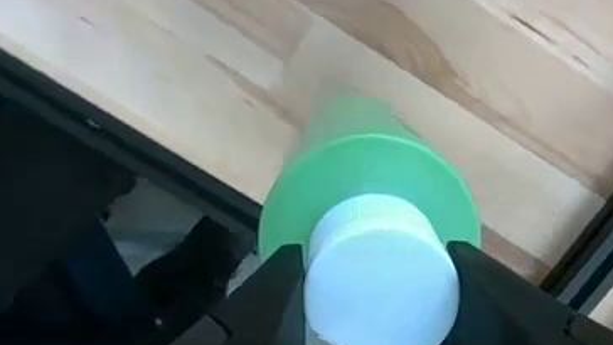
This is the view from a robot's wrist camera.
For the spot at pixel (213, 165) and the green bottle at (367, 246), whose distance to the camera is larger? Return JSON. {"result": "spot at pixel (213, 165)"}
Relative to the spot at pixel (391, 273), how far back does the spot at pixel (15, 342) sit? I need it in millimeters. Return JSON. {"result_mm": 456}
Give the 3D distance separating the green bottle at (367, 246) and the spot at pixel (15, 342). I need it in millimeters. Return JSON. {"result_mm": 568}
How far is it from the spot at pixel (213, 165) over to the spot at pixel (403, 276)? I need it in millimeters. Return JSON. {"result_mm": 199}
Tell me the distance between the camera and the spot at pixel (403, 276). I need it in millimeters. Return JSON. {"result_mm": 100}
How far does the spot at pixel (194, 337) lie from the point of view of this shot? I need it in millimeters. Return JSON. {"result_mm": 69}
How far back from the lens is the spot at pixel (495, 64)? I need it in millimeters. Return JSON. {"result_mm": 259}
